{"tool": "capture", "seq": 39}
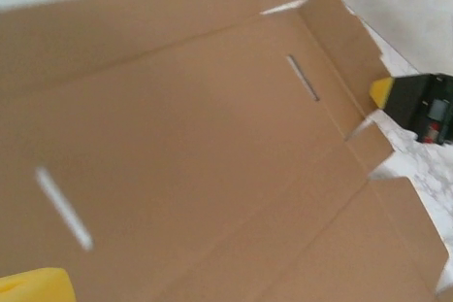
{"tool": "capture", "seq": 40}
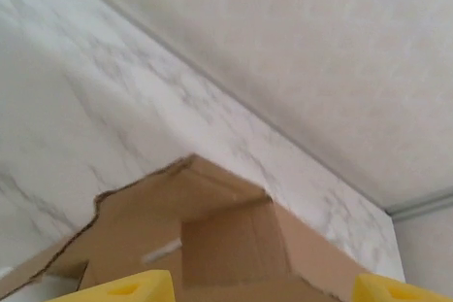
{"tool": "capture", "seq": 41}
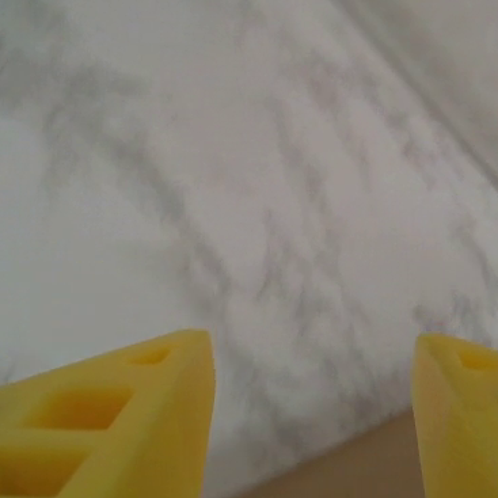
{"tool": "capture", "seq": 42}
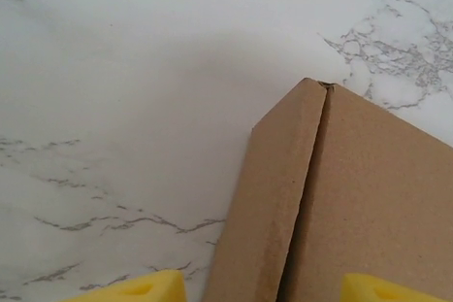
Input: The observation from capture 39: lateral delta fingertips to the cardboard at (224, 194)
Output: left: 1.3 inches
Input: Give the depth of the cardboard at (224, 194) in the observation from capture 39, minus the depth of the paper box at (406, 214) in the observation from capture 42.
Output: 6.6 inches
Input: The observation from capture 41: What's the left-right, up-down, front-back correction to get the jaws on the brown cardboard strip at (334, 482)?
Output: right: 0.5 inches, then down: 9.9 inches, then forward: 5.2 inches
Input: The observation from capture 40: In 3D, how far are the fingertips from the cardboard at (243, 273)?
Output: 3.9 inches
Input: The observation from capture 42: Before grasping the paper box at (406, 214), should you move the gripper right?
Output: yes
